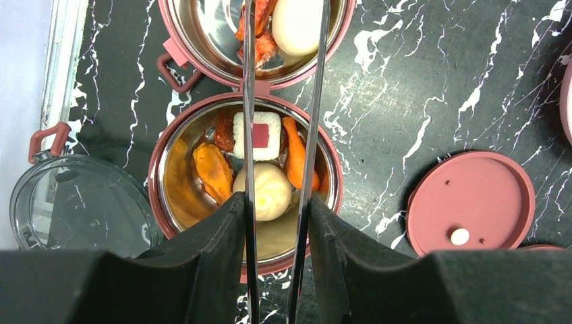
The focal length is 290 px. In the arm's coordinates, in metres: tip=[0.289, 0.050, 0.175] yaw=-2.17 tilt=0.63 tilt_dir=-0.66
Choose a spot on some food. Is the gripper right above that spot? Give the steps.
Food: pixel (272, 188)
Spot straight below the gripper: (272, 155)
Offset right in the picture ≈ 0.000 m
Offset up in the picture ≈ -0.036 m
Picture right, in the arm's axes = (cos(yaw), sin(yaw)) = (cos(-2.17), sin(-2.17)) = (-0.564, -0.826)
Picture up, in the arm's axes = (-sin(yaw), cos(yaw)) = (0.826, -0.564)
Move = offset right × picture right + offset up × picture up = 0.000 × (-0.564, -0.826) + (-0.036) × (0.826, -0.564) = (-0.030, 0.020) m
Target = tip + move = (0.289, 0.050) + (-0.030, 0.020) = (0.259, 0.070) m
Length of the move = √((-0.030)² + 0.020²) = 0.036 m
Lined up (within 0.02 m)? 0.036 ≥ 0.02, so no
